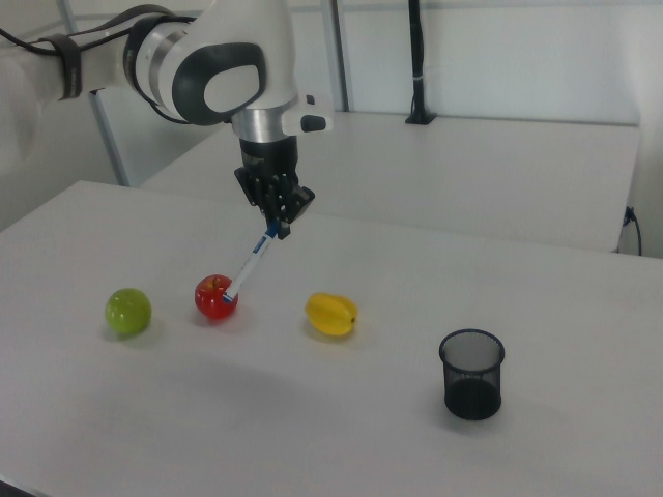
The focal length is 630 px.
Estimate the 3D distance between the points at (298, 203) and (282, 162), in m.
0.061
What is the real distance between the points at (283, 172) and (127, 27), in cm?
25.1
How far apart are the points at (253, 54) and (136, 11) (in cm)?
15.6
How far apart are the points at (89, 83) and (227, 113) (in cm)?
15.5
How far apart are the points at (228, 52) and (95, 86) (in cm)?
16.2
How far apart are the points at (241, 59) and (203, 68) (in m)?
0.045
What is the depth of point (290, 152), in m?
0.814
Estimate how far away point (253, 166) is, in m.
0.815
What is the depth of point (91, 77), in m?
0.691
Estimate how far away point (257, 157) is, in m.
0.803
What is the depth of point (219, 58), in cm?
65.5
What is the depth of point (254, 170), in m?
0.819
